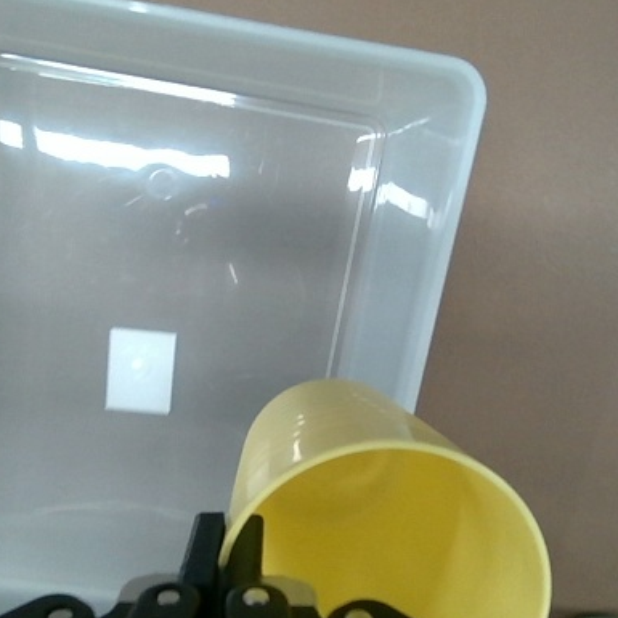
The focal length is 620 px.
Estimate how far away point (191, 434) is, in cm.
35.3
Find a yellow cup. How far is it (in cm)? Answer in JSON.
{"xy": [378, 511], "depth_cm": 22.4}
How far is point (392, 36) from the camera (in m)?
0.31
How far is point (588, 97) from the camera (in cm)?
32.5
